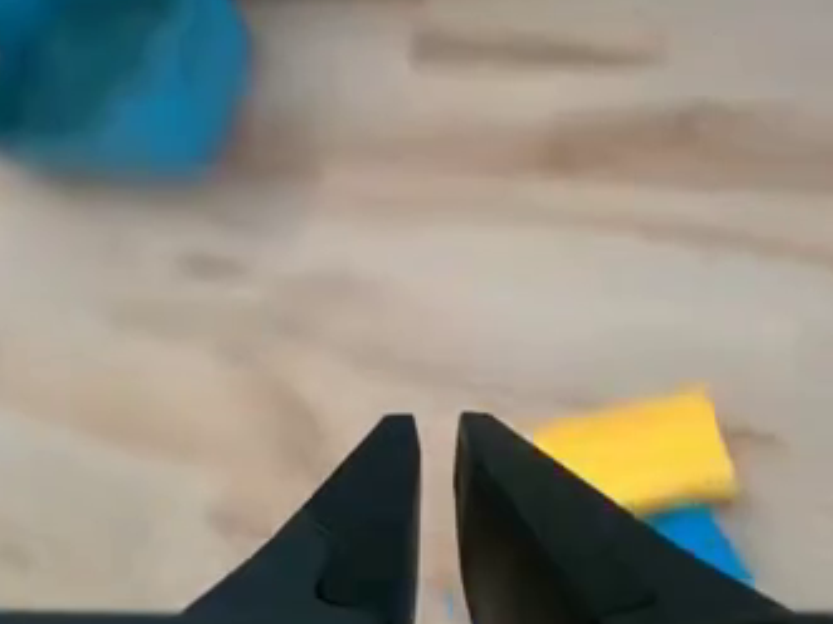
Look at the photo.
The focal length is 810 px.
Tell me if the yellow block at pixel (632,454) is further right than the fingers.
(A) Yes
(B) No
(A)
Determine if the end effector, advanced 5 cm along its pointing direction, would still be short of the yellow block at pixel (632,454).
(A) No
(B) Yes
(B)
Seen from my wrist camera, is the yellow block at pixel (632,454) above or below my line, and how far?
(A) up 5.9 cm
(B) down 5.9 cm
(B)
